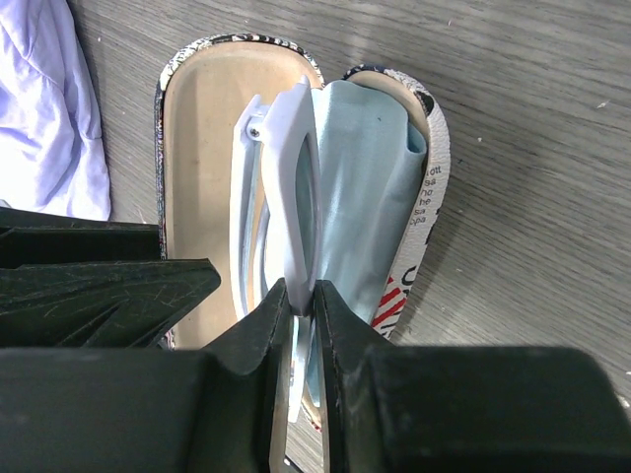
gap fingertips the light blue cloth seen at column 373, row 153 (cm): 6.1
